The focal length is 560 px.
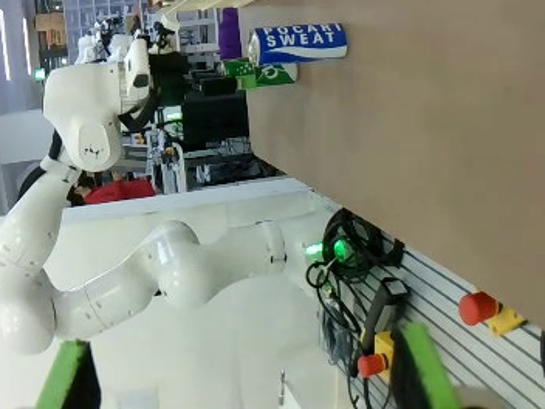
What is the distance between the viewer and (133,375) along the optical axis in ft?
7.158

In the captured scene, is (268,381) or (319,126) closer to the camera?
(319,126)

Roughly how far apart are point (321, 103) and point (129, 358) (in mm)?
1632

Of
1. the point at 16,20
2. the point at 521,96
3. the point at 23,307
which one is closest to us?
the point at 521,96

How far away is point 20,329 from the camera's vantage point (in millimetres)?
959

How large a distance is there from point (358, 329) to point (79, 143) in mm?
637

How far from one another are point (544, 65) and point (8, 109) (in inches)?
234.91

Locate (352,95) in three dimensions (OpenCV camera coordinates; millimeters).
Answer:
(114, -152, 775)

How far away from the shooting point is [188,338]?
2215 millimetres

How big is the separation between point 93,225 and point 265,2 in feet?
3.818

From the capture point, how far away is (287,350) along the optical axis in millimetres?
2386

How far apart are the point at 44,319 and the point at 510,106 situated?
0.878 meters

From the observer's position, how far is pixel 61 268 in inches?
75.15

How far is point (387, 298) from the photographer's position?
94.8 cm

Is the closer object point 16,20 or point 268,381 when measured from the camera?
point 268,381

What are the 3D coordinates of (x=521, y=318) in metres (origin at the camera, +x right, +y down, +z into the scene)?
(0.290, 0.133, 0.600)

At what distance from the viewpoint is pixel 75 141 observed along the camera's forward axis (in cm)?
84.9

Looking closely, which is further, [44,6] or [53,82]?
[44,6]

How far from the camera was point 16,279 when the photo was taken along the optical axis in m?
0.939

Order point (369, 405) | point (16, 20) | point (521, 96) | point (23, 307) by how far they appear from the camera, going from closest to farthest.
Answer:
point (521, 96)
point (23, 307)
point (369, 405)
point (16, 20)

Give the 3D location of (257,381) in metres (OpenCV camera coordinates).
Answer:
(-0.052, 0.775, 2.370)

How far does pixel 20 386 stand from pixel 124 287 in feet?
4.256

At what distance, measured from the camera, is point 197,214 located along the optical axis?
215.6cm
